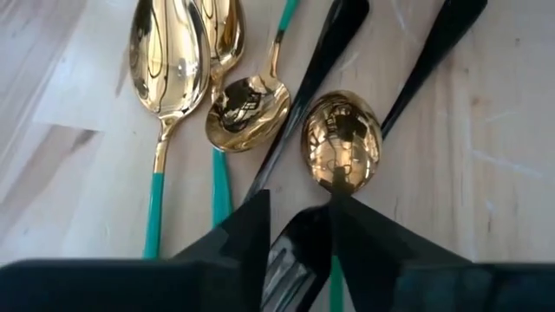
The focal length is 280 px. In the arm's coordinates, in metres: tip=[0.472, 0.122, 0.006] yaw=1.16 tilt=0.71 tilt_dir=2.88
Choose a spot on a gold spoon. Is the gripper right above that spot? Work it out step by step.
Gold spoon: pixel (341, 146)
Going straight down, the gripper lands at: (304, 207)
Offset right in the picture ≈ 0.015 m
Offset up in the picture ≈ 0.020 m
Picture right, in the arm's axes = (cos(yaw), sin(yaw)) = (cos(1.16), sin(1.16)) = (0.399, 0.917)
Picture up, in the arm's axes = (-sin(yaw), cos(yaw)) = (-0.917, 0.399)
Move = offset right × picture right + offset up × picture up = 0.015 × (0.399, 0.917) + 0.020 × (-0.917, 0.399) = (-0.012, 0.022) m
New position = tip + move = (0.472, 0.122) + (-0.012, 0.022) = (0.460, 0.144) m
Distance to move = √((-0.012)² + 0.022²) = 0.025 m
Lined up (within 0.02 m)? 0.025 ≥ 0.02, so no
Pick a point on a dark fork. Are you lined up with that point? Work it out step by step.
Dark fork: pixel (323, 61)
Going straight down, the gripper lands at: (304, 207)
Offset right in the picture ≈ 0.012 m
Offset up in the picture ≈ 0.072 m
Picture right, in the arm's axes = (cos(yaw), sin(yaw)) = (cos(1.16), sin(1.16)) = (0.399, 0.917)
Picture up, in the arm's axes = (-sin(yaw), cos(yaw)) = (-0.917, 0.399)
Move = offset right × picture right + offset up × picture up = 0.012 × (0.399, 0.917) + 0.072 × (-0.917, 0.399) = (-0.061, 0.040) m
New position = tip + move = (0.472, 0.122) + (-0.061, 0.040) = (0.411, 0.162) m
Distance to move = √((-0.061)² + 0.040²) = 0.073 m
Lined up (within 0.02 m)? 0.073 ≥ 0.02, so no
